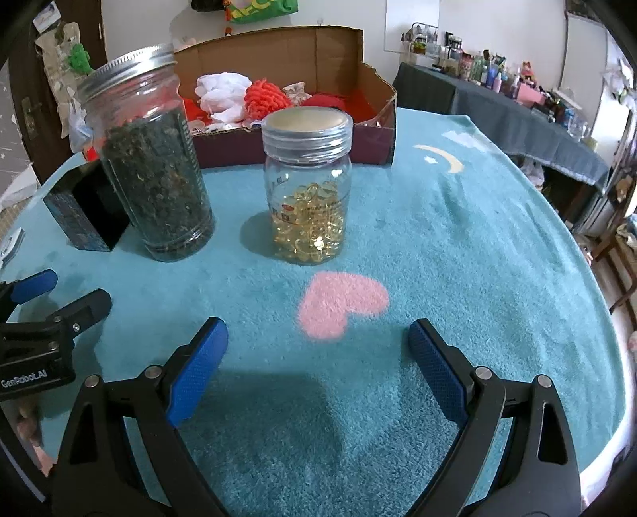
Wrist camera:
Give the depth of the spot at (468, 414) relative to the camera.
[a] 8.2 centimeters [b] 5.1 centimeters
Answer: b
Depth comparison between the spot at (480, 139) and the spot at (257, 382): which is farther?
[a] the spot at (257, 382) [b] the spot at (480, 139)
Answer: b
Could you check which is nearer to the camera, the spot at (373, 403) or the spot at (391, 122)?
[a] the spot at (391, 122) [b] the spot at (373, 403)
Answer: b
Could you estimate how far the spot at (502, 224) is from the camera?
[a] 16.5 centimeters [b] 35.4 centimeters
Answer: a
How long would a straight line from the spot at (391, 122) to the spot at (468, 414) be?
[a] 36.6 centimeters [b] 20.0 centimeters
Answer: b
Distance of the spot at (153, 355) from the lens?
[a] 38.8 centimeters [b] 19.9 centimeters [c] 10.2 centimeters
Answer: c
